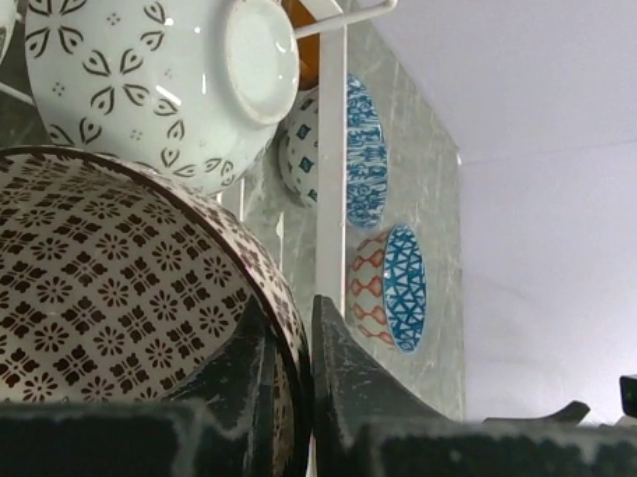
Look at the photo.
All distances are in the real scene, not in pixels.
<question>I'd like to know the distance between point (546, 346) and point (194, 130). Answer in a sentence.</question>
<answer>Point (194, 130) lies at a distance from point (546, 346) of about 856 mm.</answer>
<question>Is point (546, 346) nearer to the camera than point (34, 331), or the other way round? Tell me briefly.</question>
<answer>Depth-wise, of point (34, 331) and point (546, 346), the nearer is point (34, 331).</answer>
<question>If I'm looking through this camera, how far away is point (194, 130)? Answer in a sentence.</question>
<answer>Seen from the camera, point (194, 130) lies at a depth of 189 mm.</answer>
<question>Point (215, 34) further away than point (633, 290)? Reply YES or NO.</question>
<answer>NO</answer>
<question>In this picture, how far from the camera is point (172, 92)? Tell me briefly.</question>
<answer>The range from the camera to point (172, 92) is 180 mm.</answer>
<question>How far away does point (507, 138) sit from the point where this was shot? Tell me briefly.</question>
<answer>The distance from the camera to point (507, 138) is 942 mm.</answer>
